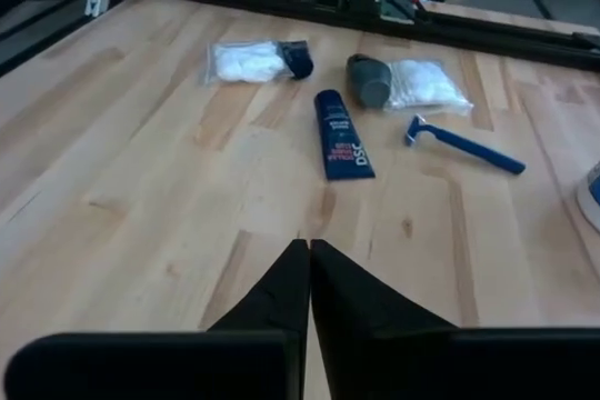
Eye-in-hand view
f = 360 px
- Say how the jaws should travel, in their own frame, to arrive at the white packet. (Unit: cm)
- 15.5 cm to the right, 3.4 cm up, 33.0 cm forward
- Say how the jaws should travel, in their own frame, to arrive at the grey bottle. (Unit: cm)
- 8.0 cm to the right, 3.6 cm up, 29.7 cm forward
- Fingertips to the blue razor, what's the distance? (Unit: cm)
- 30.4 cm
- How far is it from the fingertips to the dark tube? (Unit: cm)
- 25.0 cm
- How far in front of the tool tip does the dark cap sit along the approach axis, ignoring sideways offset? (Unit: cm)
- 35.7 cm
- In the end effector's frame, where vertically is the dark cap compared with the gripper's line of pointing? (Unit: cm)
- 5.8 cm up
